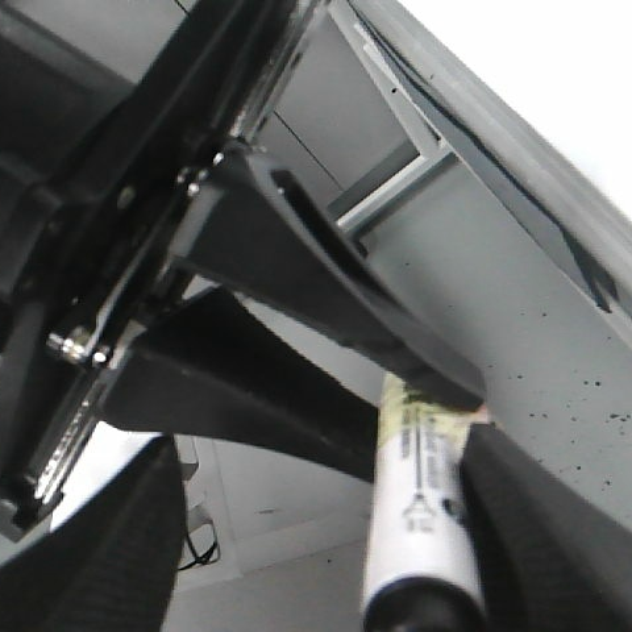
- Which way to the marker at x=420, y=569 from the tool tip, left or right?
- right
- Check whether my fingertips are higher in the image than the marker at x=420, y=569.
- yes
